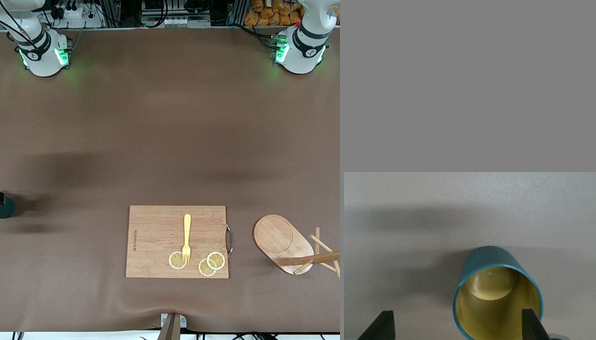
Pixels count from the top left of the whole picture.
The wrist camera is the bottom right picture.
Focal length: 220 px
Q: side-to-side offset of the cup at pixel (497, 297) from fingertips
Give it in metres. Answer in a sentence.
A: Seen from the wrist camera, the cup at pixel (497, 297) is offset from the fingertips by 0.043 metres right.
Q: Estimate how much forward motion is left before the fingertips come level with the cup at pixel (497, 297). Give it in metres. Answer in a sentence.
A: Moving straight along its axis, the tool tip reaches the level of the cup at pixel (497, 297) after 0.116 metres.
